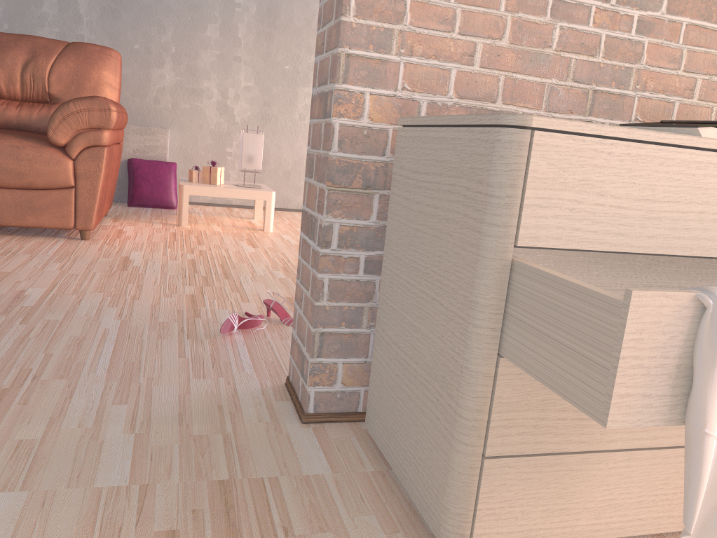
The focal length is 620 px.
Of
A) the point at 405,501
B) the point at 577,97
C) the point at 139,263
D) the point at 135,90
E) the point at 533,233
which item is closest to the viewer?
the point at 533,233

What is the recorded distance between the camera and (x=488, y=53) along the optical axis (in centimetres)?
119

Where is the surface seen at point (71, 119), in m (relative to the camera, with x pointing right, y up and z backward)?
(-1.26, 0.65, -2.72)

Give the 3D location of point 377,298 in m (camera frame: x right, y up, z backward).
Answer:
(0.04, -0.06, -1.24)

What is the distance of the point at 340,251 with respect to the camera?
3.92 feet

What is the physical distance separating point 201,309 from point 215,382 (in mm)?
590

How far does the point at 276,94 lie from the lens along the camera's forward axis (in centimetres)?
463

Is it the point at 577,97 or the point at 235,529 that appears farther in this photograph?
the point at 577,97

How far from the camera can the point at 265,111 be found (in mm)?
4640

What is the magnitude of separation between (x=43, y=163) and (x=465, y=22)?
7.25ft

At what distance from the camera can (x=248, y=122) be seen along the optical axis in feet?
15.2

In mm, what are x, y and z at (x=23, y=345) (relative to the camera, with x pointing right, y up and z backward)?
(-815, -185, -1512)

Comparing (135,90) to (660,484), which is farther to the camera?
(135,90)

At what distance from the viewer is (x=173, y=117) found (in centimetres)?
447

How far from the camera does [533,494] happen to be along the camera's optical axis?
0.87m

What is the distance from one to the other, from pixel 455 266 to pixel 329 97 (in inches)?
18.5

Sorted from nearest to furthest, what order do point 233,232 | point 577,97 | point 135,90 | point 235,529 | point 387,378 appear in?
1. point 235,529
2. point 387,378
3. point 577,97
4. point 233,232
5. point 135,90

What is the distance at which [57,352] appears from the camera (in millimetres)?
1485

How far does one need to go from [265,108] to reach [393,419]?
3.92m

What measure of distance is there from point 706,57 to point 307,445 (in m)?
1.16

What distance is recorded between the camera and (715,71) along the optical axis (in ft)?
4.41

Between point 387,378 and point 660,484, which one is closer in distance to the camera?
point 660,484

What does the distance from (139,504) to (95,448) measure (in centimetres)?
20
